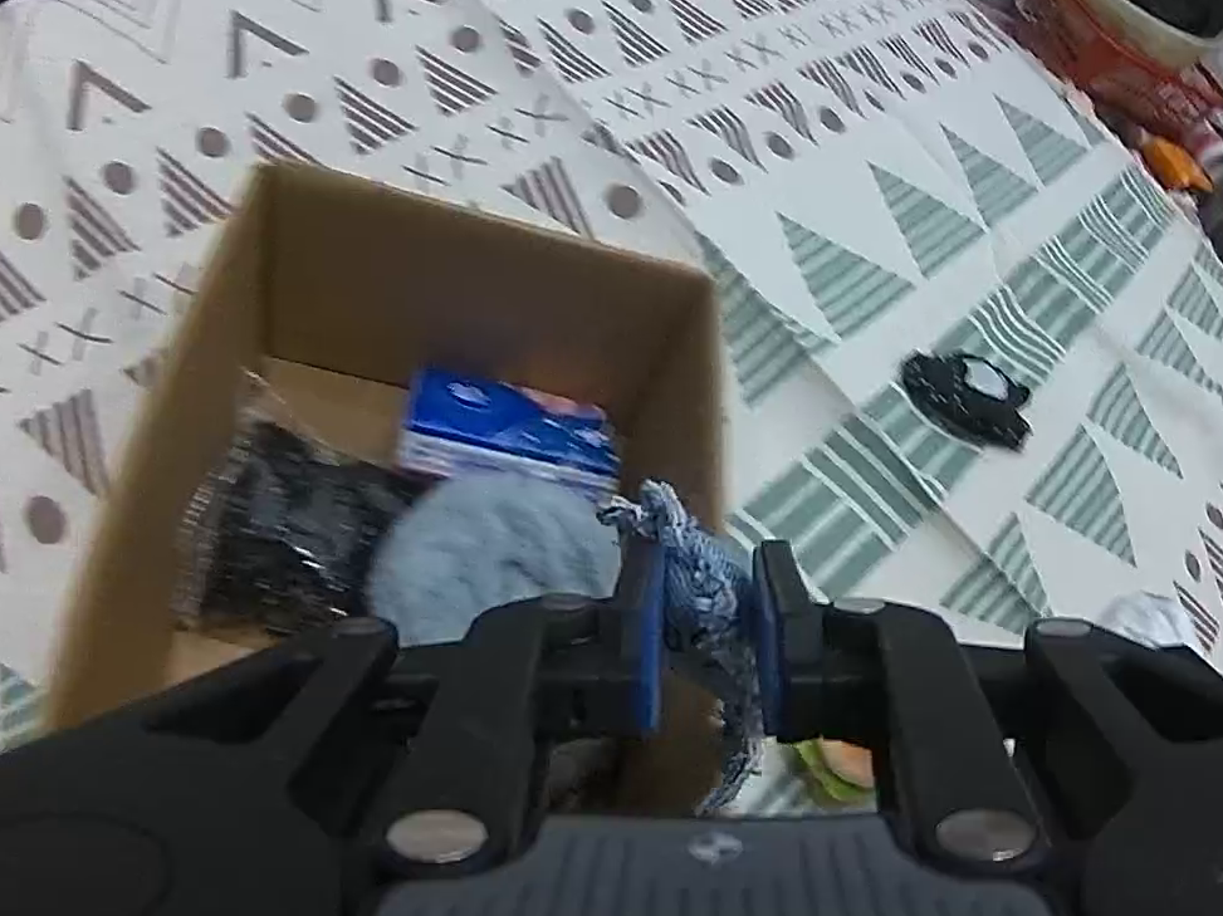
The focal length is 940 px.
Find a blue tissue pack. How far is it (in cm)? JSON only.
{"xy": [466, 422], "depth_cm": 30.0}
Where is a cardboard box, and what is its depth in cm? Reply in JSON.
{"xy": [333, 287], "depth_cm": 30.2}
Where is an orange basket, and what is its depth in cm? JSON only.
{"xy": [1164, 99], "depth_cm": 71.0}
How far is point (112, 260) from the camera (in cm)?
31.5
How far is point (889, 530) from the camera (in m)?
0.385
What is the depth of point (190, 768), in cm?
6.2
